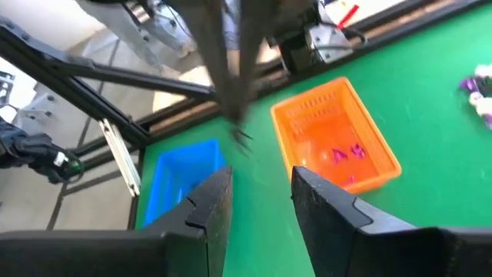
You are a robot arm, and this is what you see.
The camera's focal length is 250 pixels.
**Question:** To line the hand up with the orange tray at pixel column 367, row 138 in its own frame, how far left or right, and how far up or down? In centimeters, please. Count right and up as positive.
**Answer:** [14.2, -5.3]

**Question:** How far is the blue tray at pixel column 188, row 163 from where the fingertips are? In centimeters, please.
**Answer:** 32.5

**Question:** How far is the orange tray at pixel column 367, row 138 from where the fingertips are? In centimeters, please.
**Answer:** 24.8

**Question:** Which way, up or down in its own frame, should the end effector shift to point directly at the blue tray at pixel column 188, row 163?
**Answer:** down

